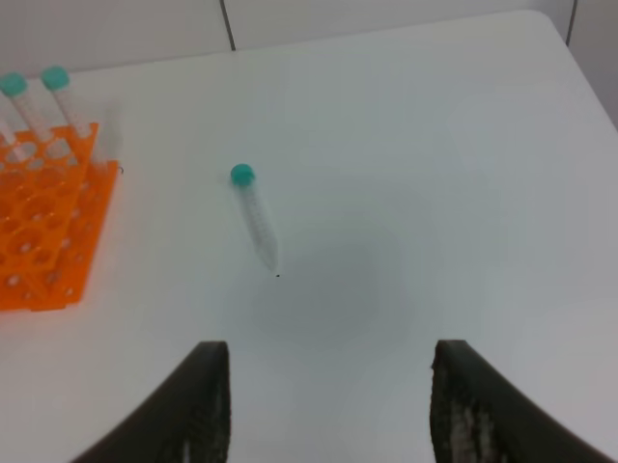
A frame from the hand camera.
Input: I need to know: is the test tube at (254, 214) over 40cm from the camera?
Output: yes
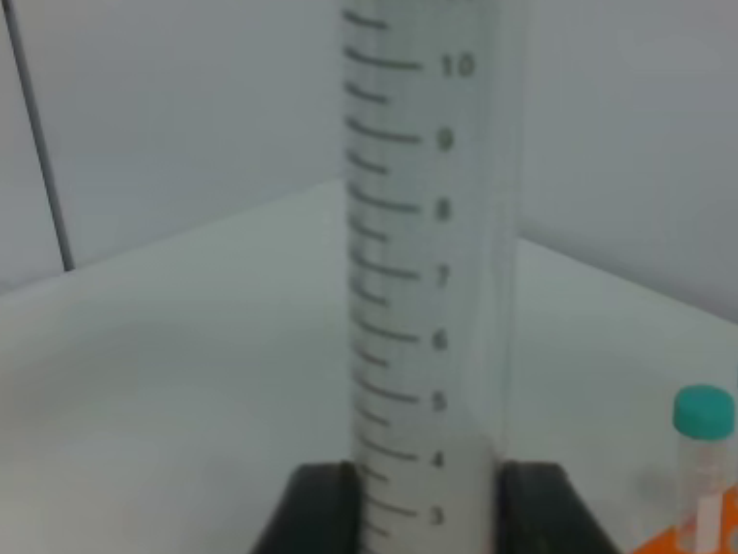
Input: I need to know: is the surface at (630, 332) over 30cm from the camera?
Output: yes
